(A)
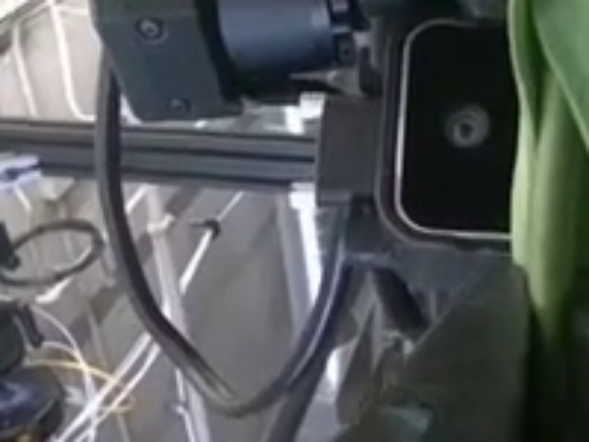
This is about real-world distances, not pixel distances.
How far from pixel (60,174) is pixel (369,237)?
58.7 centimeters.

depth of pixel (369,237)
17.8 centimeters.

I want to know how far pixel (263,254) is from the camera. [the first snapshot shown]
403.3 centimeters.

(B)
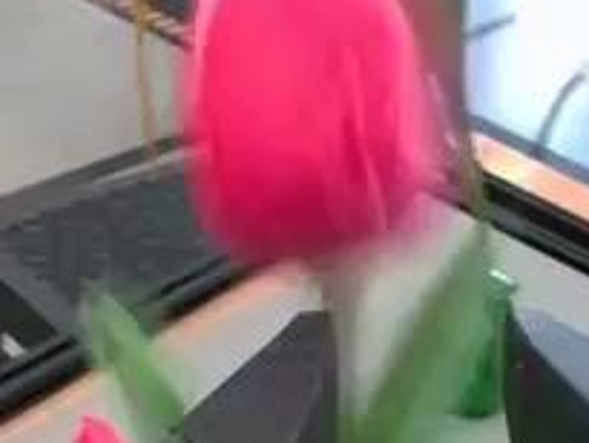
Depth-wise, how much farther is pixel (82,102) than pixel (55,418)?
225.6 centimeters.

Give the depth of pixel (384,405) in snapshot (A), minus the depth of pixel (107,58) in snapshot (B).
-297.5 centimeters.

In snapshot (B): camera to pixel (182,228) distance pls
116.1 centimeters.

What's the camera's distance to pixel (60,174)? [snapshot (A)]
73.5 centimeters.

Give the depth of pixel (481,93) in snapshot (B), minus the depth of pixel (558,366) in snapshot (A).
334.2 centimeters.

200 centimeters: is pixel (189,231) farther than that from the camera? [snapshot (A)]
Yes.

